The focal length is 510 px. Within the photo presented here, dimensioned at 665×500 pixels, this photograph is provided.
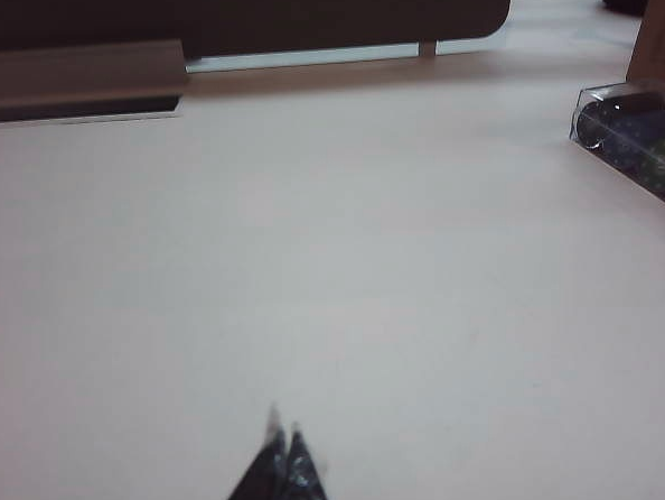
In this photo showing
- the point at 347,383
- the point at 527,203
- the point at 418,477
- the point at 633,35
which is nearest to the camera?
the point at 418,477

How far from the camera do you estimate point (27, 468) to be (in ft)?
0.783

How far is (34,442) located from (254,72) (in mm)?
567

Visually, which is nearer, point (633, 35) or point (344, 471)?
point (344, 471)

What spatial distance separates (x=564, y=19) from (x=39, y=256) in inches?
33.49

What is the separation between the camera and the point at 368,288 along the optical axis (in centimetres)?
32.8

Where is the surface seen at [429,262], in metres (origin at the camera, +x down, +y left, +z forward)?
(0.009, -0.066, 0.346)

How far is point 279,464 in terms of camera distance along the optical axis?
8.7 cm

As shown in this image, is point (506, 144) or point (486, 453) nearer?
point (486, 453)

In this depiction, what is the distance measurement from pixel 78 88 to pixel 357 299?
21.24 inches

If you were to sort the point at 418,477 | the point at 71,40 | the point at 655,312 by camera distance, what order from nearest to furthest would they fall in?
the point at 418,477 → the point at 655,312 → the point at 71,40

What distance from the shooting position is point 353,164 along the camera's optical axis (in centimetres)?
46.9

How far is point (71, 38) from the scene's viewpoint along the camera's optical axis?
0.636m

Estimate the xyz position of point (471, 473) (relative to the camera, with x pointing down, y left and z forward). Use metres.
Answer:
(0.098, -0.061, 0.226)

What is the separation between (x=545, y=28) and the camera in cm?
80.8

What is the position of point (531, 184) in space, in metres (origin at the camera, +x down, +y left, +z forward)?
(-0.054, -0.165, 0.422)

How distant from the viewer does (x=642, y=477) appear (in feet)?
0.721

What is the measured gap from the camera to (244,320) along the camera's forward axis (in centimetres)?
31.1

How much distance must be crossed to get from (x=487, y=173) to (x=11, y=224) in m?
0.397

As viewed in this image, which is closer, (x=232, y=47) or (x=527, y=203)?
(x=527, y=203)

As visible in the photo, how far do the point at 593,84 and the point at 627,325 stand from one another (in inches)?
16.24

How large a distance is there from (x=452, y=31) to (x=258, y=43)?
10.13 inches

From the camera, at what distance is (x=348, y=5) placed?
64.1 cm
